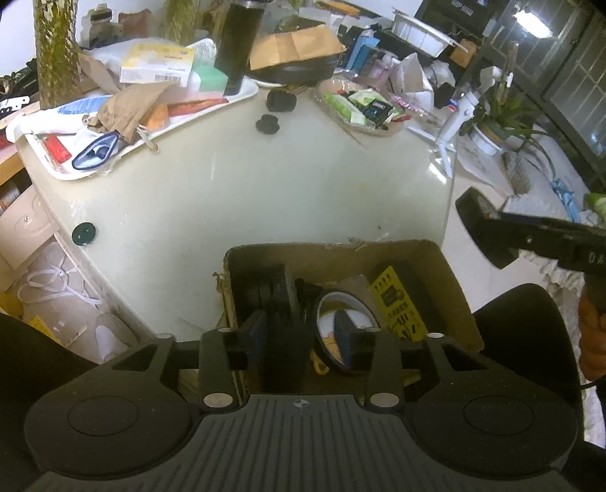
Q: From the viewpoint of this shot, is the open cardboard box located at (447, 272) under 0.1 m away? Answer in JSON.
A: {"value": false}
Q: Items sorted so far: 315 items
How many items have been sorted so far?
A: So far, 315 items have been sorted.
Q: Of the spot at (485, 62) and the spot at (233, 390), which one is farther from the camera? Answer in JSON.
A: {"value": "spot at (485, 62)"}
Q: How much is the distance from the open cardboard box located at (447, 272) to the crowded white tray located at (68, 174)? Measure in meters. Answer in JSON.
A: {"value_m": 0.466}
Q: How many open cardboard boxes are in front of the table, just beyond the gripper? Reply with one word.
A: One
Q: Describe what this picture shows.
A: A wide view over a pale, glossy table with cluttered items along its far side, an open box of odds and ends in front of it, and a black gripper along the bottom edge.
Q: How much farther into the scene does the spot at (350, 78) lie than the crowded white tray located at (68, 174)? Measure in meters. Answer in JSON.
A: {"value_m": 0.445}
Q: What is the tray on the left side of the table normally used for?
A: A tray is normally used for holding or carrying several items together.
